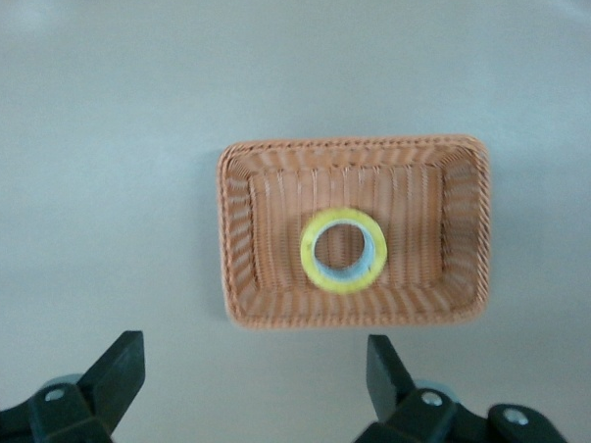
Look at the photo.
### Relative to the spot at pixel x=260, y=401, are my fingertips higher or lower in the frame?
Higher.

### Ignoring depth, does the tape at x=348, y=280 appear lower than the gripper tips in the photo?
No.

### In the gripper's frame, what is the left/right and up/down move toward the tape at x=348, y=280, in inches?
4.3 in right, 2.8 in down.

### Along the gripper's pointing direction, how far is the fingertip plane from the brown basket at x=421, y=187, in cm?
38.6 cm.

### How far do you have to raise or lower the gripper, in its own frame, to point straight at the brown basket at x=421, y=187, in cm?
6.4 cm up.

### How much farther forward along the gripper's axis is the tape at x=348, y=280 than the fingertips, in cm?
38.2 cm.

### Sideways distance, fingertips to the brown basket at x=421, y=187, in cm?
21.2 cm right.

